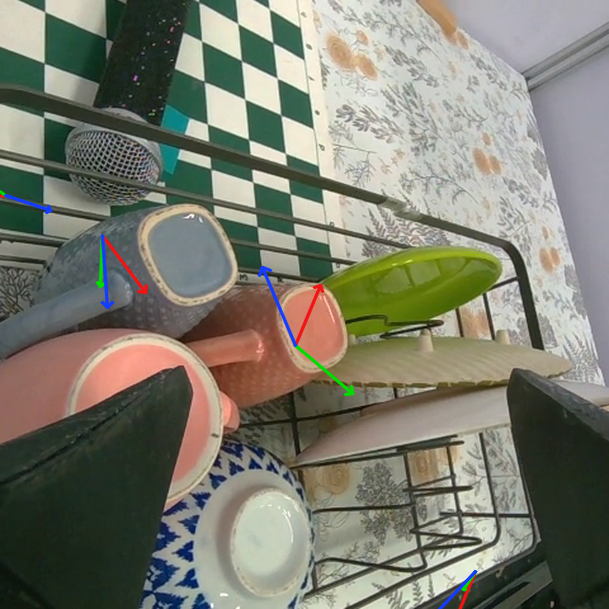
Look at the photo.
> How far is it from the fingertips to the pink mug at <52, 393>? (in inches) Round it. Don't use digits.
four inches
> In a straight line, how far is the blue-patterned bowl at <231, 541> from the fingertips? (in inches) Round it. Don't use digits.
five inches
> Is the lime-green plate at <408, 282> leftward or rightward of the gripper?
right
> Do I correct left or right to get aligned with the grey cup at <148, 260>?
left
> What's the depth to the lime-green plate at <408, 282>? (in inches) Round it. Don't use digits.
thirteen inches
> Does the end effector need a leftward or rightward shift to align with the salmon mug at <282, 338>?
left
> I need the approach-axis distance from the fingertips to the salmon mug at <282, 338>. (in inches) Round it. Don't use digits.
three inches
